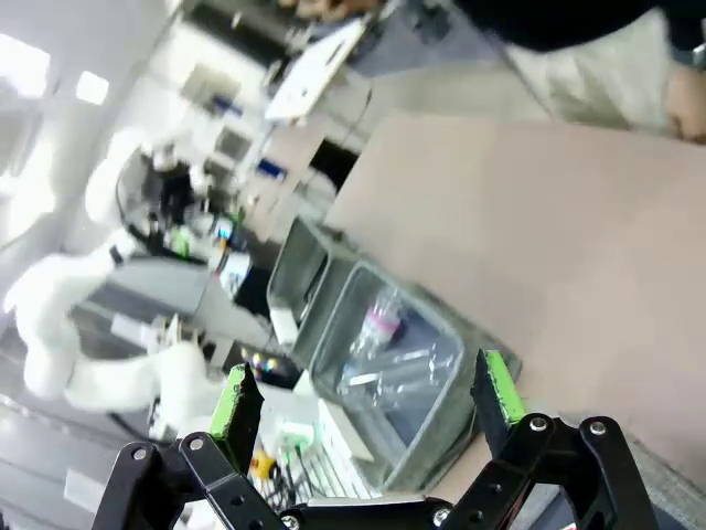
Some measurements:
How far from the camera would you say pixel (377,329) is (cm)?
That's 66.1 centimeters.
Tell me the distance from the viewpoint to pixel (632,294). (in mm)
It's roughly 345 millimeters from the lens.
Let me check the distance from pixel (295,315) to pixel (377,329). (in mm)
Somewhere around 386 millimeters.
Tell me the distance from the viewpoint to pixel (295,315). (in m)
Maybe 1.002 meters.
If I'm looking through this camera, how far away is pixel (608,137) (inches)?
Approximately 16.5 inches.
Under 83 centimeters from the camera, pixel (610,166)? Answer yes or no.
Yes
